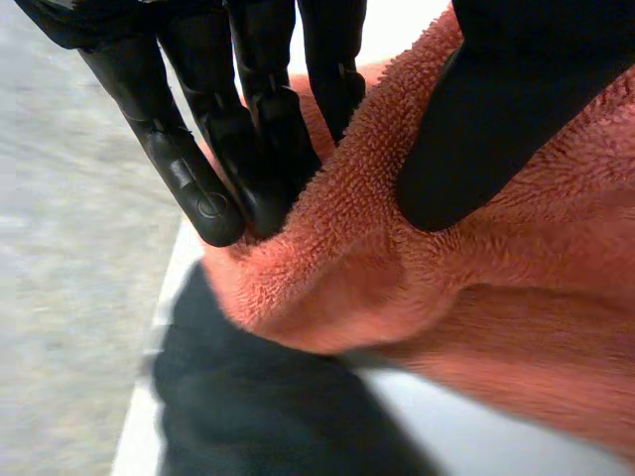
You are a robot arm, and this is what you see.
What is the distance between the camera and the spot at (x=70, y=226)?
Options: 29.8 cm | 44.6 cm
44.6 cm
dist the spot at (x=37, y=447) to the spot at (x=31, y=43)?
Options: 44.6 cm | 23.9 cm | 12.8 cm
44.6 cm
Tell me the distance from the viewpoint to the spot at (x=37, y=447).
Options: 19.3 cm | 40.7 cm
40.7 cm
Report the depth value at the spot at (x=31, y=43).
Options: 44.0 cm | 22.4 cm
44.0 cm
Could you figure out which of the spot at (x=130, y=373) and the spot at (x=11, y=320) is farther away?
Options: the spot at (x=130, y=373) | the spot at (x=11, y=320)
the spot at (x=130, y=373)
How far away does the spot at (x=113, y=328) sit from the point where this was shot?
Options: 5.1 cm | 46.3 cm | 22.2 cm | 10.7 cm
46.3 cm
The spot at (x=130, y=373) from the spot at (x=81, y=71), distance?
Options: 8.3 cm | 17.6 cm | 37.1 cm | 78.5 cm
37.1 cm
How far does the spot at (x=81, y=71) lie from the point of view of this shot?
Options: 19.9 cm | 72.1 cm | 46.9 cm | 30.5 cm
46.9 cm
